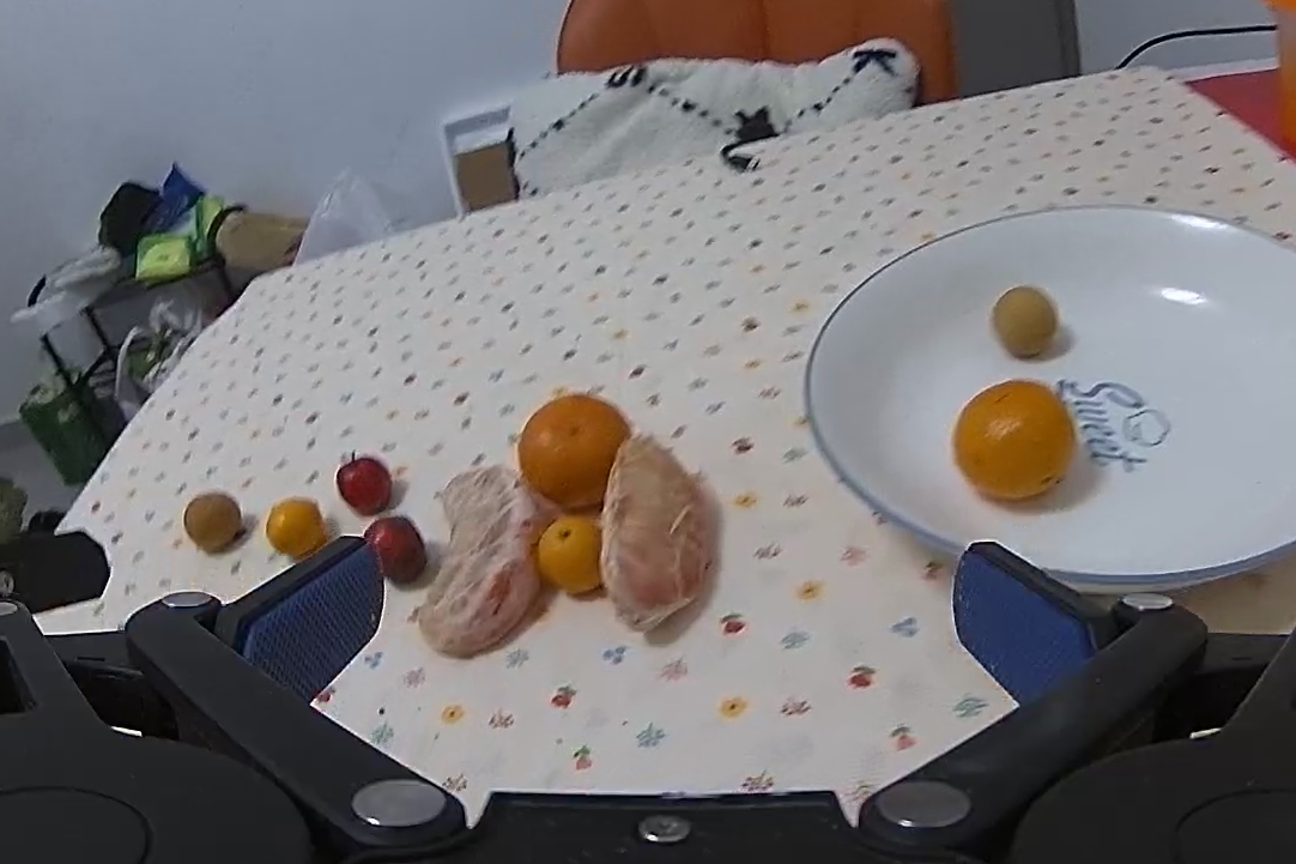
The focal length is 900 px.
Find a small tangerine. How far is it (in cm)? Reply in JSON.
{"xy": [570, 554], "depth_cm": 28.8}
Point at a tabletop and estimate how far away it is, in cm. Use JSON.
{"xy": [520, 308], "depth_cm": 49.9}
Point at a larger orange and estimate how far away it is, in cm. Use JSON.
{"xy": [574, 448], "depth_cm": 31.9}
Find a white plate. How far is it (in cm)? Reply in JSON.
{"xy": [1275, 476], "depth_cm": 23.9}
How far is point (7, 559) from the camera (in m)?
0.168
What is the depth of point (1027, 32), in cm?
175.2
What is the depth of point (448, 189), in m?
1.910
